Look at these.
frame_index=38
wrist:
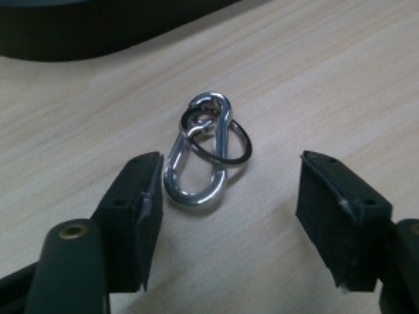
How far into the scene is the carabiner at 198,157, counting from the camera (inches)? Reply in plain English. Maybe 4.9 inches.
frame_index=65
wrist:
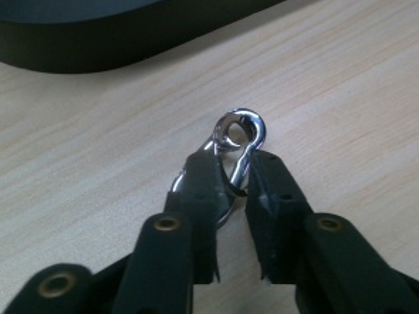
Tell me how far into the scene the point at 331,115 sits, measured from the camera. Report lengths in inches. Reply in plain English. Roughly 5.3 inches from the viewpoint.
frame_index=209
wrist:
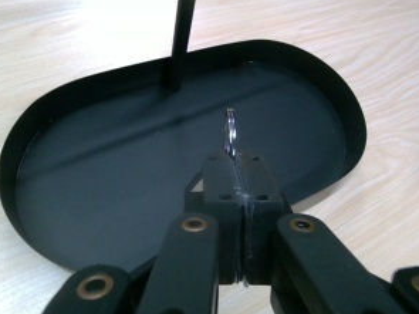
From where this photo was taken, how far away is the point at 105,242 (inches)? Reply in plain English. That's 8.3 inches.
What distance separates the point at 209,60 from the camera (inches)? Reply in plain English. Approximately 11.4 inches.
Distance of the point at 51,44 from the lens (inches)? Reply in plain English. 11.0 inches.
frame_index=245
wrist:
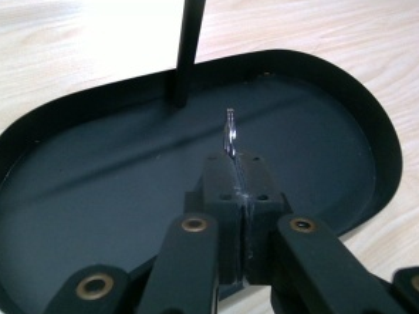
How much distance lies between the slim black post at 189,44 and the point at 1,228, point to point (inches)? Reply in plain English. 6.5 inches or so.
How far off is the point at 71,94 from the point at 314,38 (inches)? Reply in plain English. The distance is about 9.9 inches.
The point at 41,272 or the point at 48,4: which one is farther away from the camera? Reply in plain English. The point at 48,4, it's more distant.
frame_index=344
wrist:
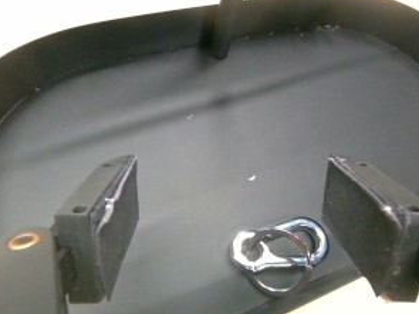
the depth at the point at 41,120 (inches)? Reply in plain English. The depth is 6.2 inches.
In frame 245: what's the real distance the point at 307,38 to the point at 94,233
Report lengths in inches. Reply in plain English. The distance is about 11.0 inches.
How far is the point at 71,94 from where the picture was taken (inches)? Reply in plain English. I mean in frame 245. It's about 8.0 inches away.
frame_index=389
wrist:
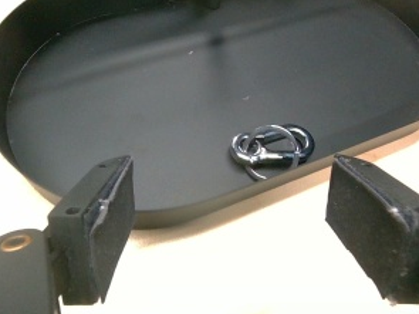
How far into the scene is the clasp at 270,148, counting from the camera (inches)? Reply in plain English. 6.8 inches.
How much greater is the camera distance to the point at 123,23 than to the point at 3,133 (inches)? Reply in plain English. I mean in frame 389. It's 2.0 inches deeper.
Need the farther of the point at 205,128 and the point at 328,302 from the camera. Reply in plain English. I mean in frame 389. The point at 205,128 is deeper.
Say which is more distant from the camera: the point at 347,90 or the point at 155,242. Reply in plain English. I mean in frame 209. The more distant is the point at 347,90.
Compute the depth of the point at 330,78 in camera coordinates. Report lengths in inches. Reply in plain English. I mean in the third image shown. Roughly 12.0 inches.
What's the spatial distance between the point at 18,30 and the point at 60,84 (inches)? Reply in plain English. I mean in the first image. Somewhere around 1.0 inches.
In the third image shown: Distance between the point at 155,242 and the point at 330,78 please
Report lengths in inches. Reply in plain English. It comes to 8.9 inches.
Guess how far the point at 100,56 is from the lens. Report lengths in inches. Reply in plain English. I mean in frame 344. About 6.8 inches from the camera.
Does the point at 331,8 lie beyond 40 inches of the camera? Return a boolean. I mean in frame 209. false
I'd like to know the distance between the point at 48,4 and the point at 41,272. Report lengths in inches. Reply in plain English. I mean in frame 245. That's roughly 9.2 inches.
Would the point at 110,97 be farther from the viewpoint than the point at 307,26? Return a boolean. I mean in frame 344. false
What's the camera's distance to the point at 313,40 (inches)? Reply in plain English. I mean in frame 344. Maybe 8.5 inches.
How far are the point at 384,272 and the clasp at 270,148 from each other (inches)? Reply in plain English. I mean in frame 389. roughly 4.1 inches
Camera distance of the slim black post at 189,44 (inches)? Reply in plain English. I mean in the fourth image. Depth: 8.1 inches.
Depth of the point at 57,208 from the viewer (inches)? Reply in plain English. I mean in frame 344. 5.5 inches.
